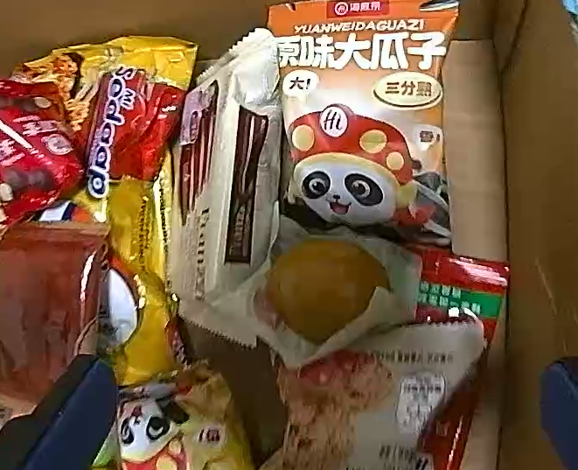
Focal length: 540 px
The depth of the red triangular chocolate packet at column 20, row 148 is 20.5cm.
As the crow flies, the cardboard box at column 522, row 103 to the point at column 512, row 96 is 1.8cm.
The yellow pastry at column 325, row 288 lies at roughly 18.9cm from the camera.
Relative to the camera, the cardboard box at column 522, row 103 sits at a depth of 18.7cm.
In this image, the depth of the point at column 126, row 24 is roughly 23.3cm.
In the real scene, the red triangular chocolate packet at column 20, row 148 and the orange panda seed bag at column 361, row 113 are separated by 14.2cm, point to point.
